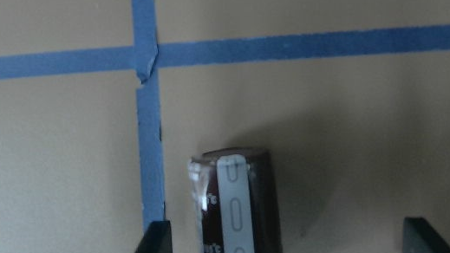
quick check: the capacitor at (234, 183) left or right of the tool tip
(A) right (B) left
B
